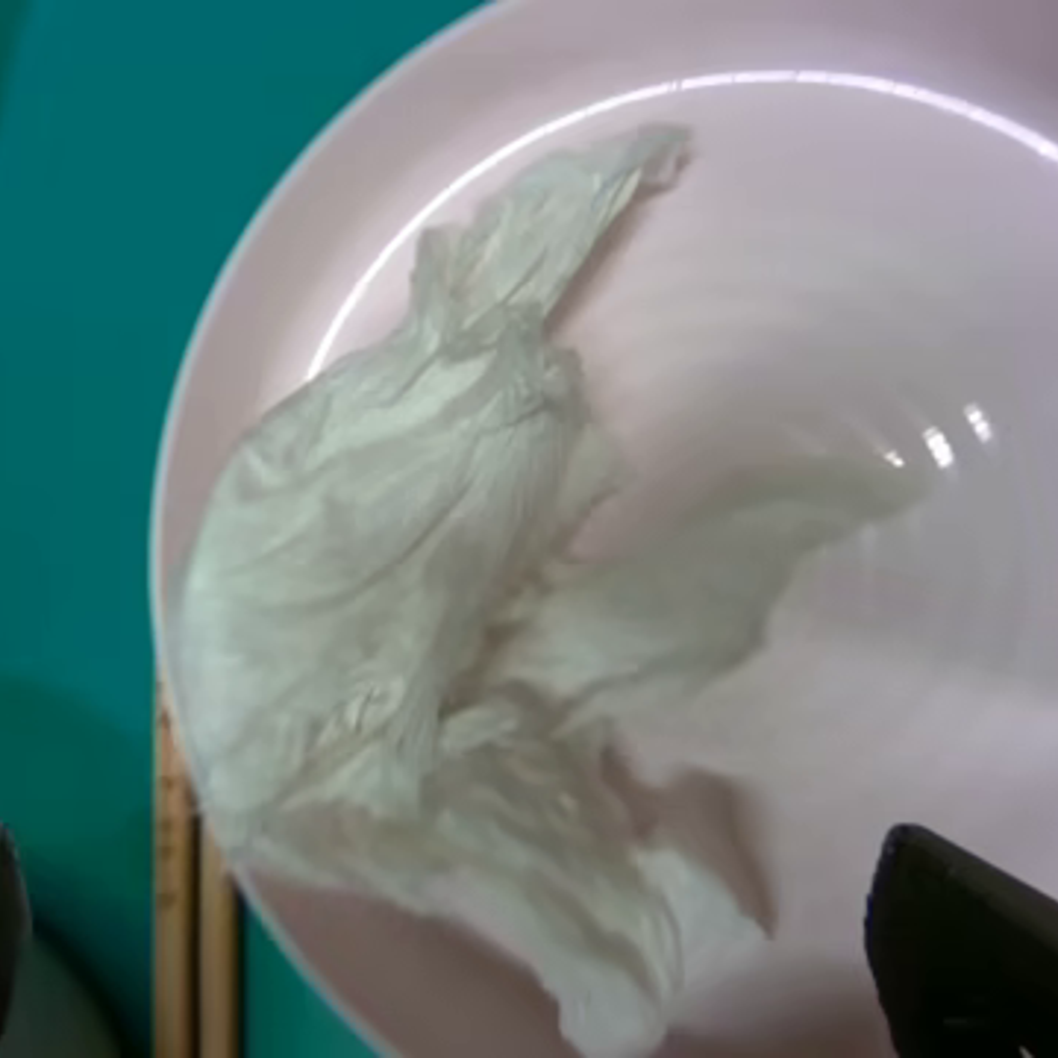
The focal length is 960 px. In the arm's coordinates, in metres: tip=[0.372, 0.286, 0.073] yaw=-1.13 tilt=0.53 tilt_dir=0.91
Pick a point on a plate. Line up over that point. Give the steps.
Plate: at (1000, 268)
Going straight down, the gripper lands at: (546, 747)
Offset right in the image ≈ 0.072 m
Offset up in the image ≈ 0.077 m
Image right, in the arm's axes = (cos(yaw), sin(yaw)) = (cos(-1.13), sin(-1.13)) = (0.427, -0.904)
Image up, in the arm's axes = (-sin(yaw), cos(yaw)) = (0.904, 0.427)
Move = offset right × image right + offset up × image up = 0.072 × (0.427, -0.904) + 0.077 × (0.904, 0.427) = (0.100, -0.032) m
Target = tip + move = (0.372, 0.286) + (0.100, -0.032) = (0.472, 0.254) m
Distance to move = √(0.100² + (-0.032)²) = 0.105 m
Lined up before the move (within 0.02 m)? 0.105 ≥ 0.02, so no
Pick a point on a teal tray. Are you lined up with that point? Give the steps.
Teal tray: at (101, 121)
Going straight down, the gripper lands at: (546, 747)
Offset right in the image ≈ -0.098 m
Offset up in the image ≈ 0.126 m
Image right, in the arm's axes = (cos(yaw), sin(yaw)) = (cos(-1.13), sin(-1.13)) = (0.427, -0.904)
Image up, in the arm's axes = (-sin(yaw), cos(yaw)) = (0.904, 0.427)
Move = offset right × image right + offset up × image up = -0.098 × (0.427, -0.904) + 0.126 × (0.904, 0.427) = (0.072, 0.142) m
Target = tip + move = (0.372, 0.286) + (0.072, 0.142) = (0.444, 0.428) m
Distance to move = √(0.072² + 0.142²) = 0.159 m
Lined up (within 0.02 m)? 0.159 ≥ 0.02, so no
